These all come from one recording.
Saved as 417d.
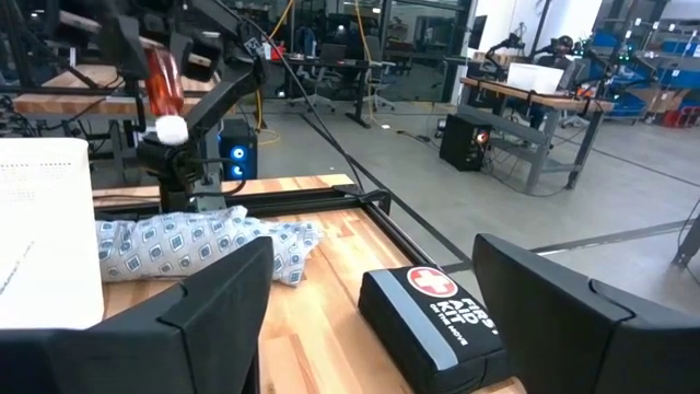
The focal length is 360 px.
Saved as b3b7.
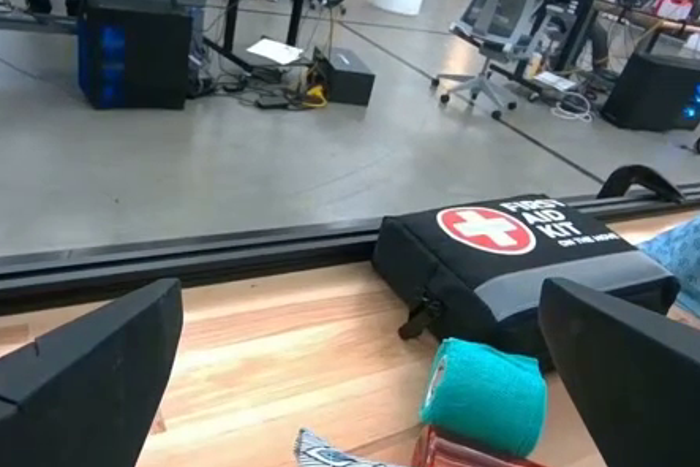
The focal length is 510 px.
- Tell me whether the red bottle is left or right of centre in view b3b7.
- Right.
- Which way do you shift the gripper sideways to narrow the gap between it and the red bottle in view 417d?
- Left.
